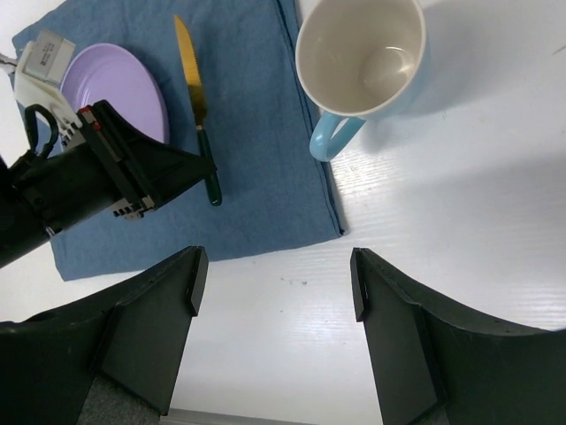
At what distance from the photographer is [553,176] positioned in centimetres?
25.8

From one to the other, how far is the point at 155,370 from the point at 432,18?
31.0 centimetres

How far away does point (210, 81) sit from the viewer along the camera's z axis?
0.38 m

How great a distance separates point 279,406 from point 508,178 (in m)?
0.35

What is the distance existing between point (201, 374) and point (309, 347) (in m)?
0.17

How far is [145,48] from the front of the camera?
0.41m

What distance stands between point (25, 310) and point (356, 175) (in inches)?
26.70

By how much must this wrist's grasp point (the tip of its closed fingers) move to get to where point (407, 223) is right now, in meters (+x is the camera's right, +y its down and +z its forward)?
(0.110, -0.007, 0.163)

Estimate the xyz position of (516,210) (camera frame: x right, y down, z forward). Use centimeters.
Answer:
(17.9, 0.0, 27.2)

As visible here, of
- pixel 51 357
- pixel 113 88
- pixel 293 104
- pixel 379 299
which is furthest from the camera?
pixel 113 88

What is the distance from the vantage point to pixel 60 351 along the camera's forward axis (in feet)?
0.20

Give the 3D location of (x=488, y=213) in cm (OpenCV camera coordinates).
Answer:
(16.2, 0.3, 28.2)

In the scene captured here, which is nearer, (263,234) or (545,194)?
(545,194)

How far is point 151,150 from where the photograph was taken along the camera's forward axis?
312 millimetres

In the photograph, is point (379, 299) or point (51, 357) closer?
point (51, 357)

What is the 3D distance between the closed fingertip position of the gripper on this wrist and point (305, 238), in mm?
205

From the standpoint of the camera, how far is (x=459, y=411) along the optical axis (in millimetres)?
63

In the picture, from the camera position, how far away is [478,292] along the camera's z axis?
0.963 feet

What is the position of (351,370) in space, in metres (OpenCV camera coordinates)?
(0.063, 0.167, 0.359)

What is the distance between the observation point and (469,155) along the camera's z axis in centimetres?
28.1

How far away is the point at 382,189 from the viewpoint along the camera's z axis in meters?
0.32

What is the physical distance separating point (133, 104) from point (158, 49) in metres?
0.08

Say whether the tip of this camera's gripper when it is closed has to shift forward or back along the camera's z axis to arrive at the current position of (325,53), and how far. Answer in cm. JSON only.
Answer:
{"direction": "forward", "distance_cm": 9.9}

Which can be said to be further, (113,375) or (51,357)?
(113,375)

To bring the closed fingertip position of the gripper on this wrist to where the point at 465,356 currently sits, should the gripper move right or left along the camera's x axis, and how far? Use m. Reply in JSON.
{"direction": "right", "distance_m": 0.034}

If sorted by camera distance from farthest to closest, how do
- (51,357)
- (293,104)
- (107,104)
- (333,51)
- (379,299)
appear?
1. (293,104)
2. (107,104)
3. (333,51)
4. (379,299)
5. (51,357)

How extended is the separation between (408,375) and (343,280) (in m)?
0.27
